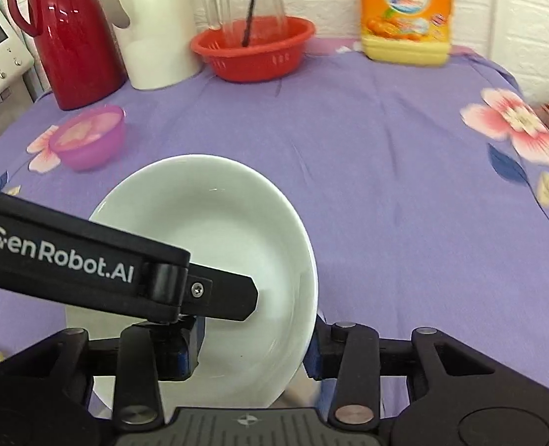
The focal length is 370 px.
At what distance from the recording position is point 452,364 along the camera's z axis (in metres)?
0.080

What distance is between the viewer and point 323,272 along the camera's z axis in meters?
0.265

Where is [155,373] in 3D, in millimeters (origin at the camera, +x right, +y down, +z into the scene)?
(-25, 32, 71)

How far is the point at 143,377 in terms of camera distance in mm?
68

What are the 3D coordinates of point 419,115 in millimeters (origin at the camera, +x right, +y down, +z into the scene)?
(172, -125, 400)

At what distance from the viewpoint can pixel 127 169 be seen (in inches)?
15.18

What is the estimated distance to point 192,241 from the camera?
159mm

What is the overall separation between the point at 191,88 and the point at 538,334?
0.522 m

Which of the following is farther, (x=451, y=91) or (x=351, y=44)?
(x=351, y=44)

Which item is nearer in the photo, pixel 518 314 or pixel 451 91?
pixel 518 314

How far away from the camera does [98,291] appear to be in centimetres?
7.0

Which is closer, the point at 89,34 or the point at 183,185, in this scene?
the point at 183,185

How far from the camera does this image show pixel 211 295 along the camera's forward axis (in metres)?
0.110

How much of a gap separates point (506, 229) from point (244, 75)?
0.385 meters

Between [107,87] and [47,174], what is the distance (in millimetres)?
229

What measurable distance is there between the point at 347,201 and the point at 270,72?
0.875ft

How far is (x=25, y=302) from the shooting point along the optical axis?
0.266m

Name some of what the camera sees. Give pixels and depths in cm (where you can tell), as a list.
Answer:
- pink bowl (91, 137)
- white thermos (150, 13): 45.3 cm
- red basket (254, 48)
- purple floral tablecloth (398, 192): 31.5 cm
- red thermos (66, 28): 46.7 cm
